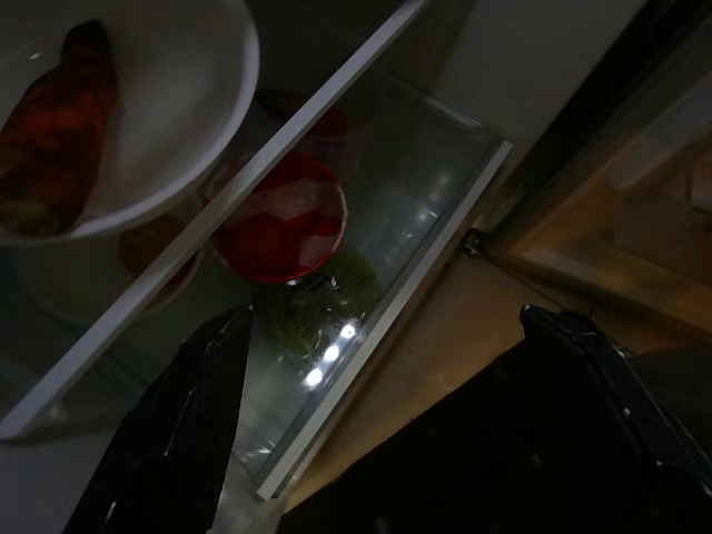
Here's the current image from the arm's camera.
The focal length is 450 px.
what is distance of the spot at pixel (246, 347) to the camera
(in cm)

I'd say 10.0cm.

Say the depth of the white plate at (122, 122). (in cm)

19.9cm from the camera.

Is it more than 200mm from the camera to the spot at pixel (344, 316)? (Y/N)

Y

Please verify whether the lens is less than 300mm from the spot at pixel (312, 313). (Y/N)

N

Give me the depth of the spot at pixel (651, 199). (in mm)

I'd estimate 471mm.

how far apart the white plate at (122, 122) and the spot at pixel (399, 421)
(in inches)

roughly 25.4in

